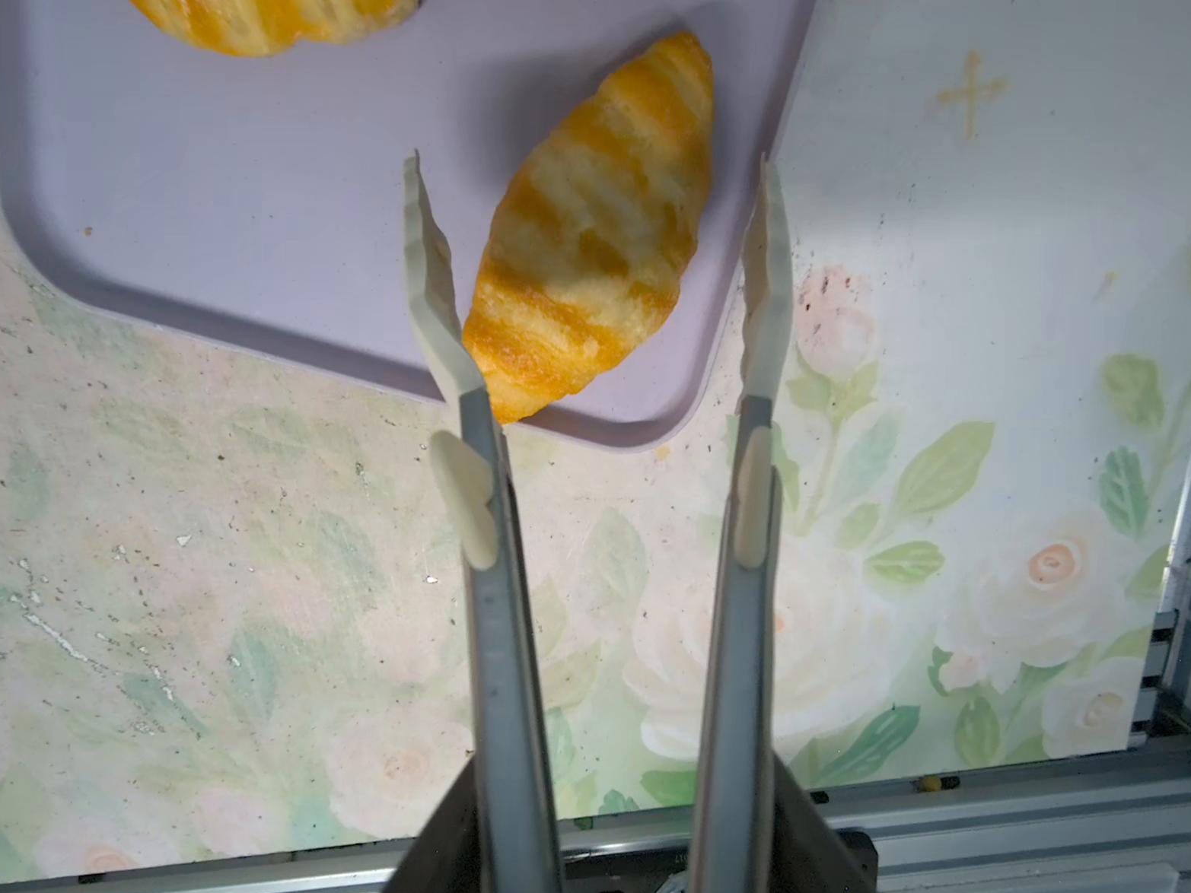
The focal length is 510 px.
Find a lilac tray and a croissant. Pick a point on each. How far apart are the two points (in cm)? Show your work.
Lilac tray: pixel (189, 198), depth ≈ 19.6 cm
Croissant: pixel (584, 229), depth ≈ 16.0 cm
Gap across the image ≈ 15.6 cm
Depth gap = 19.6 − 16.0 = 3.6 cm
Distance = √(gap across the image² + depth gap²) = √(15.6² + 3.6²) = 16.0 cm
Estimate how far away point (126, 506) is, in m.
0.234
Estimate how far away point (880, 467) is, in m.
0.239
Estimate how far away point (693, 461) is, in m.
0.235
